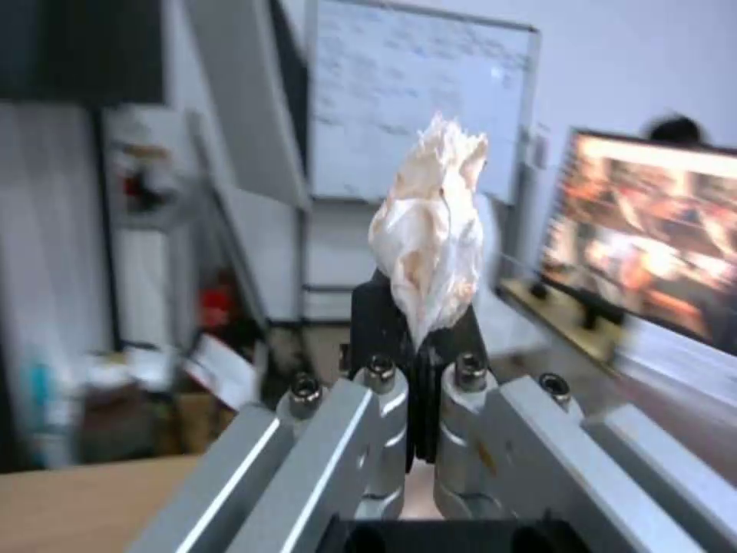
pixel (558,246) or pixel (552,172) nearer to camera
pixel (558,246)
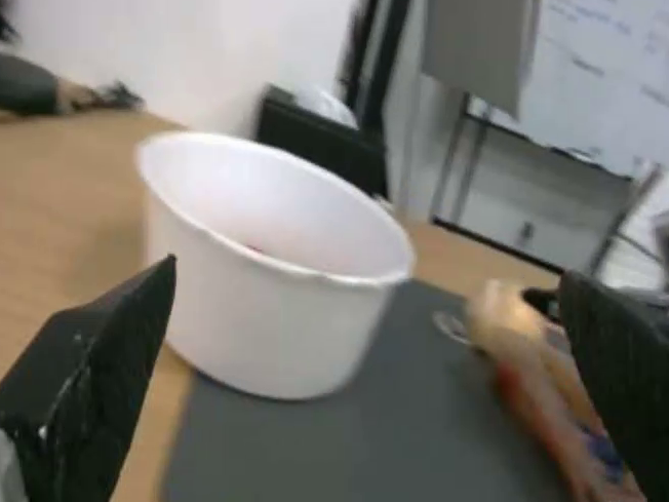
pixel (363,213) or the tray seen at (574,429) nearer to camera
the tray seen at (574,429)
